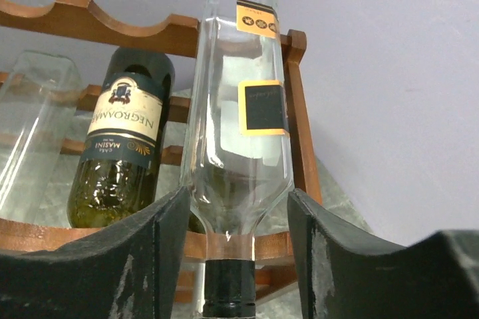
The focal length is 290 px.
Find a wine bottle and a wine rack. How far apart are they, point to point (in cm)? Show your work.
Wine bottle: pixel (114, 184), depth: about 25.3 cm
Wine rack: pixel (73, 19), depth: about 25.9 cm
Gap across the image: about 15.4 cm
Depth gap = 25.9 - 25.3 = 0.6 cm
Total distance = sqrt(gap across the image^2 + depth gap^2) = sqrt(15.4^2 + 0.6^2) = 15.4 cm
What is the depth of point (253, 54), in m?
0.205
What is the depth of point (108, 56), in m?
0.339
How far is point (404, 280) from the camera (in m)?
0.045
